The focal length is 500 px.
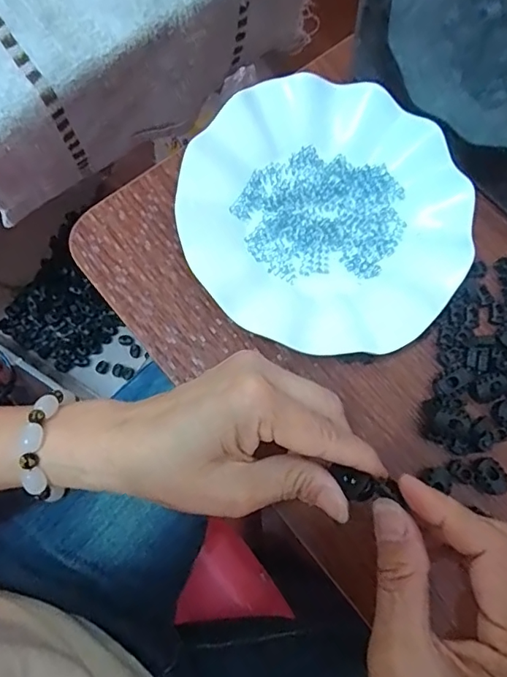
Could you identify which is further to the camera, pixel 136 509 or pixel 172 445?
pixel 136 509

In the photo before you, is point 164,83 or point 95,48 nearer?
point 95,48

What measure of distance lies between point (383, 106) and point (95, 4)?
9.53 inches

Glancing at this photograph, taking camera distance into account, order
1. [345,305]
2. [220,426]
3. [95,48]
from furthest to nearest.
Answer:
[95,48] → [345,305] → [220,426]

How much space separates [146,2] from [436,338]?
340 millimetres

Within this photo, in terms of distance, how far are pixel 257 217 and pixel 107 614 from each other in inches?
12.52

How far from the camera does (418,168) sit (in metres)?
0.332

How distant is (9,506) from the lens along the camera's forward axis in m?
0.392

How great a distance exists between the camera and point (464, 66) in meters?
0.299

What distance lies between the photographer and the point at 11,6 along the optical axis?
0.380 m

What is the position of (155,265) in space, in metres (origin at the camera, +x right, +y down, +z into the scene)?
(-0.064, -0.047, 0.321)

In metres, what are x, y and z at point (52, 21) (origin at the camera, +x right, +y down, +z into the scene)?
(-0.154, -0.243, 0.380)

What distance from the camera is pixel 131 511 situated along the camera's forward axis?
0.394m

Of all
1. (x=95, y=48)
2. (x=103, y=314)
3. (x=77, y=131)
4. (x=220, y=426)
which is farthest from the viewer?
(x=103, y=314)

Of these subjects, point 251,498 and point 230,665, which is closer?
point 251,498

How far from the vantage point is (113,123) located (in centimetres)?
45.9

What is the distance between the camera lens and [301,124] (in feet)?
1.097

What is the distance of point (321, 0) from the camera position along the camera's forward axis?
20.00 inches

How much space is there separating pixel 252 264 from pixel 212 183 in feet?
0.188

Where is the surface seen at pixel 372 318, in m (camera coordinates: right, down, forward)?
(0.074, -0.012, 0.307)

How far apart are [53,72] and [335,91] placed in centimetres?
21.2

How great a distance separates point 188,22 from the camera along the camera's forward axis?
1.344ft

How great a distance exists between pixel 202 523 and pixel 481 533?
297mm
